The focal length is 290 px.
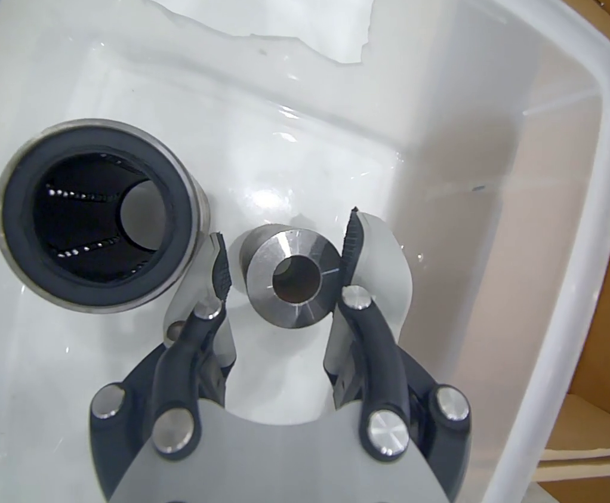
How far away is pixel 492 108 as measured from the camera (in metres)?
0.107

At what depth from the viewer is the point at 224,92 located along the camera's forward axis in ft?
0.453

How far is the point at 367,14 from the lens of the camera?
0.505 ft

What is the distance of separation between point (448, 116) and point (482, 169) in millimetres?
29

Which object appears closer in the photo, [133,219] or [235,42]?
[235,42]

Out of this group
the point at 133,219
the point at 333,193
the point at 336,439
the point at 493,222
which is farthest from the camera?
the point at 333,193

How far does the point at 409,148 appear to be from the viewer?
162 millimetres

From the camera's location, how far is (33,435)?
0.137 meters

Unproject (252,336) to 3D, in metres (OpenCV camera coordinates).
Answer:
(-0.030, 0.047, 0.161)

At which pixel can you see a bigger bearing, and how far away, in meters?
(178, 211), 0.076 meters

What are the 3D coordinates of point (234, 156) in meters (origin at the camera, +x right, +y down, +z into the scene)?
(-0.037, -0.049, 0.144)

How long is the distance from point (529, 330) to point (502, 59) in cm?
8.5

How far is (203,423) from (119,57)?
0.521 ft

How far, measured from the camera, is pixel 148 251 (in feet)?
0.459

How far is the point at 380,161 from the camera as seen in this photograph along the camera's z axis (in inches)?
6.49

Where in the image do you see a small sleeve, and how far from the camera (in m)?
(303,251), 0.105 m

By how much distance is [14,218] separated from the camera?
6.7 centimetres

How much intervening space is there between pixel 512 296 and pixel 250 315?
0.120m

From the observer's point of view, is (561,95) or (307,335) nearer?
(561,95)
